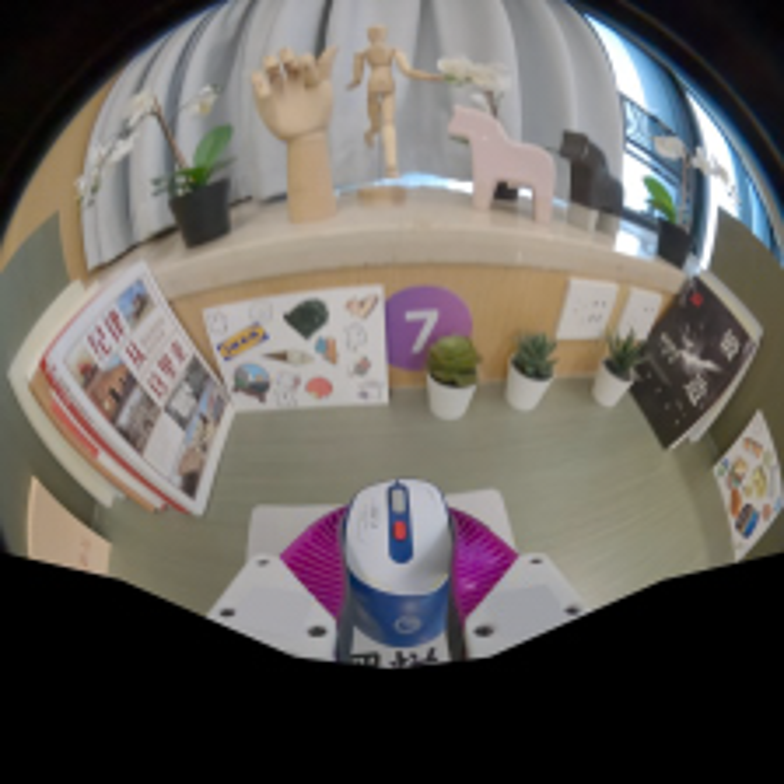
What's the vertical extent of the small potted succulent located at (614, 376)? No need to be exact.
The small potted succulent located at (614, 376) stands 0.10 m high.
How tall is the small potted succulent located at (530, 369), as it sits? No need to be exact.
The small potted succulent located at (530, 369) stands 0.09 m high.
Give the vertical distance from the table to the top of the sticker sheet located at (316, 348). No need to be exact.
Measured up from the table, the highest point of the sticker sheet located at (316, 348) is at 0.14 m.
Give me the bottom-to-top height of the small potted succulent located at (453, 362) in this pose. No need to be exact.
The small potted succulent located at (453, 362) stands 0.09 m high.
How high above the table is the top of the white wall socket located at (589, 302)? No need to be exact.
Measured up from the table, the highest point of the white wall socket located at (589, 302) is at 0.16 m.
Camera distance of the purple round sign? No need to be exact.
Judging by eye, the purple round sign is 0.33 m from the camera.
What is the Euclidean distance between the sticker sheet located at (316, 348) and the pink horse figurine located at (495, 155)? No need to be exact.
The distance of the sticker sheet located at (316, 348) from the pink horse figurine located at (495, 155) is about 0.32 m.
